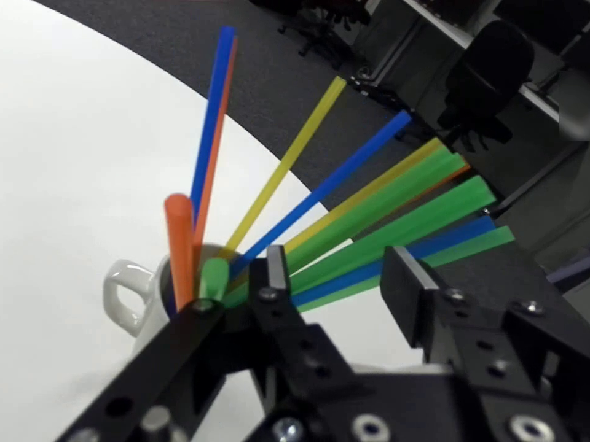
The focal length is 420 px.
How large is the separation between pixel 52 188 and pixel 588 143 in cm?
313.1

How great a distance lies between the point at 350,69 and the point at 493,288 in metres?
2.205

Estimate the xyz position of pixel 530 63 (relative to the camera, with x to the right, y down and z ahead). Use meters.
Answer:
(1.279, -0.864, 2.448)

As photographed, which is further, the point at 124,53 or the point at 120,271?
the point at 124,53

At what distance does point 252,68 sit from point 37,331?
263.2 cm

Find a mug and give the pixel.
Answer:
[129,295]

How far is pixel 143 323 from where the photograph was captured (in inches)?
10.62

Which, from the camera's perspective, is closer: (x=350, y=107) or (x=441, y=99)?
(x=350, y=107)

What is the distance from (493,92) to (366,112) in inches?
34.70

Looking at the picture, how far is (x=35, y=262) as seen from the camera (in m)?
0.322

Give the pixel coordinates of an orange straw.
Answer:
(179, 245)

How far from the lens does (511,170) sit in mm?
3198

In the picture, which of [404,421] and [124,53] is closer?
[404,421]

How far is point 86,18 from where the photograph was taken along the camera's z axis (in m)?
2.057

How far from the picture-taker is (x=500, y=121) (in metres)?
3.196

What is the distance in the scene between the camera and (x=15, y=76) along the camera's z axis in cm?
44.9

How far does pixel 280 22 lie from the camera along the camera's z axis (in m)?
3.658

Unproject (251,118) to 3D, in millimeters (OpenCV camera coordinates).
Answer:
(-239, -550, 2245)

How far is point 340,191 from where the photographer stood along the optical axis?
2.207m
